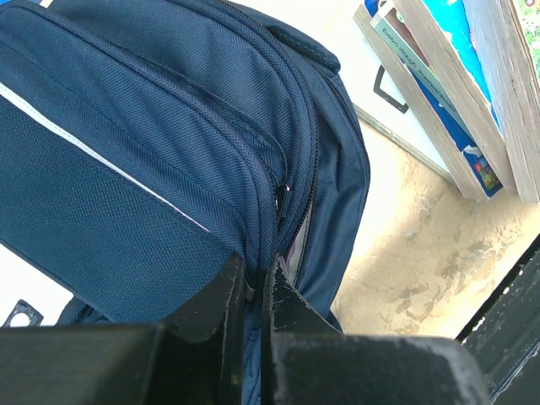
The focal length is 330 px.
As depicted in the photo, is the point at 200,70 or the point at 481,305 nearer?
the point at 200,70

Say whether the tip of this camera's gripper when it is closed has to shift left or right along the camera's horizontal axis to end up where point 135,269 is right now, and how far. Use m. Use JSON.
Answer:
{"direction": "left", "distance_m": 0.062}

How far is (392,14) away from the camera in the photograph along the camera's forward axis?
24.6cm

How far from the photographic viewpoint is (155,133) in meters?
0.147

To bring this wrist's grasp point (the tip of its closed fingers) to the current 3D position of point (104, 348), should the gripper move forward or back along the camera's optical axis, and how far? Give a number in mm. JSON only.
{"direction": "back", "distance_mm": 116}

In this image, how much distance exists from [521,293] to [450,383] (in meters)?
0.392

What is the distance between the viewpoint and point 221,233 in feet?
0.458

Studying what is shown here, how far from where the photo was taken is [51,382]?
0.030 metres

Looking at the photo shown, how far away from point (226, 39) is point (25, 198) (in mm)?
140

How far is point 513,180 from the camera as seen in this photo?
0.814 ft

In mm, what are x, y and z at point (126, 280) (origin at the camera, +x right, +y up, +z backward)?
(-76, -38, -167)

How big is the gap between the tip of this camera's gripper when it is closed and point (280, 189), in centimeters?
3.4

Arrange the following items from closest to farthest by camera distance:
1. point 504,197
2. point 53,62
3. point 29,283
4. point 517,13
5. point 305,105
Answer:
1. point 305,105
2. point 53,62
3. point 517,13
4. point 29,283
5. point 504,197

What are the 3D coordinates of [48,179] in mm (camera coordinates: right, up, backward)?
(-122, 14, -175)

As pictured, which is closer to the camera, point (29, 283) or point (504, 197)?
point (29, 283)

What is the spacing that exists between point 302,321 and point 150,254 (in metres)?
0.106

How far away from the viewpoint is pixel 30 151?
17.7 cm

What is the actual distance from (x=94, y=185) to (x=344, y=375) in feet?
0.551

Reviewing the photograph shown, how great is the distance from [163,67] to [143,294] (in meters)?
0.112

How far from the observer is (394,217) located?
0.327m

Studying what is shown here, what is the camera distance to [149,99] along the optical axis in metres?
0.143

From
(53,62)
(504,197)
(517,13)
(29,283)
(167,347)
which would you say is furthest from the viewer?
(504,197)

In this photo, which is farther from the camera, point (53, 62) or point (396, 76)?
point (396, 76)

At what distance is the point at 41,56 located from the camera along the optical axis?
166mm

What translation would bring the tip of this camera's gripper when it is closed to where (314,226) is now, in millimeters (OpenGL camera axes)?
(36, 9, -91)

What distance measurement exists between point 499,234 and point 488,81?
0.177 metres

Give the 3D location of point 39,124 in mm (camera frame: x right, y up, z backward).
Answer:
(-126, 43, -174)
